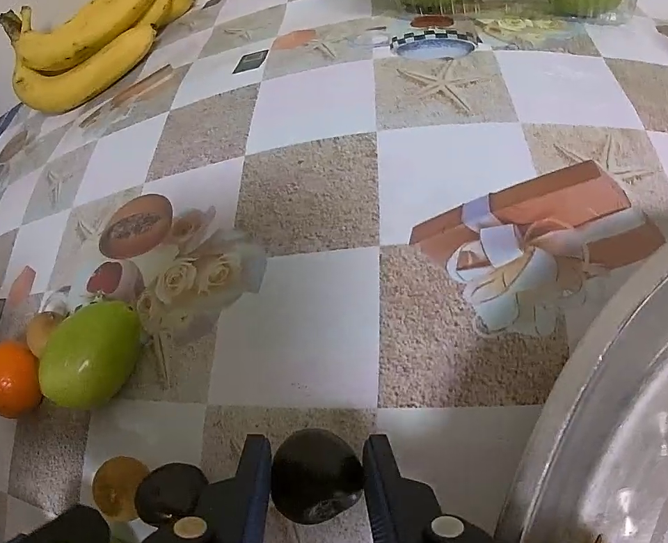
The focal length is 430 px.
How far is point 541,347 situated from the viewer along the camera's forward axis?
13.0 cm

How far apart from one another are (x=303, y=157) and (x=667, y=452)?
0.19 metres

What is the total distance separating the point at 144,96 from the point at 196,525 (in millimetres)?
305

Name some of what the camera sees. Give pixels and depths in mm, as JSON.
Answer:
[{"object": "small dark round fruit", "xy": [314, 476], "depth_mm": 109}]

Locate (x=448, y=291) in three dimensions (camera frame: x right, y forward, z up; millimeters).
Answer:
(41, 148, -6)

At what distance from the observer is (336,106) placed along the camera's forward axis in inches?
8.19

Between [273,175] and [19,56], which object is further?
[19,56]

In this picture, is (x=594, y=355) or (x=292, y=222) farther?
(x=292, y=222)

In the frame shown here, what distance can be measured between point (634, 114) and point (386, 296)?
0.16m

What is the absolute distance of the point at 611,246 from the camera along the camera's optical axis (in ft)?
0.45

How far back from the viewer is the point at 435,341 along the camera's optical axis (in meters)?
0.14

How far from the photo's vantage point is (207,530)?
70 mm

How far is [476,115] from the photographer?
183 millimetres

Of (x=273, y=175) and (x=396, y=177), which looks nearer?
(x=396, y=177)

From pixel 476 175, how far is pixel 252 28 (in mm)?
225

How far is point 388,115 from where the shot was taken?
0.640ft

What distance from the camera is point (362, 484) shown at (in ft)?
0.37

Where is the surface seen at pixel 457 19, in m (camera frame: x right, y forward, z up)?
(0.077, 0.226, 0.160)
